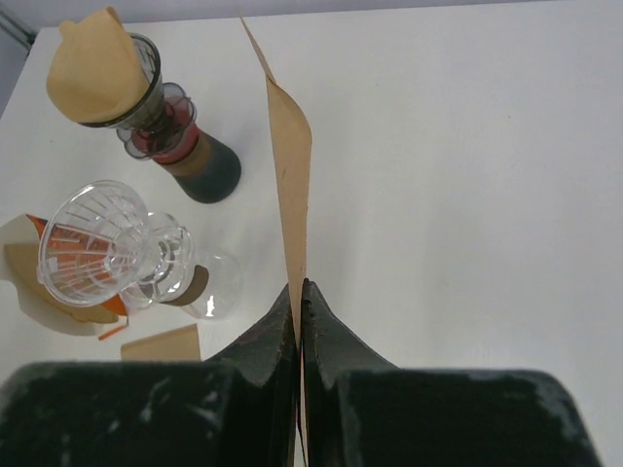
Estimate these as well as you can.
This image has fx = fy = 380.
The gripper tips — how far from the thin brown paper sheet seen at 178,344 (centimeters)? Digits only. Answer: 40
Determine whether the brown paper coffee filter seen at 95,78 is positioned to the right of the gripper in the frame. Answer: No
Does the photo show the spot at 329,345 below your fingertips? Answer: Yes
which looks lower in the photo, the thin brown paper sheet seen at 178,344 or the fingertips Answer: The thin brown paper sheet seen at 178,344
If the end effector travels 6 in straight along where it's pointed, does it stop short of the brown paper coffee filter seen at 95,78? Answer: Yes
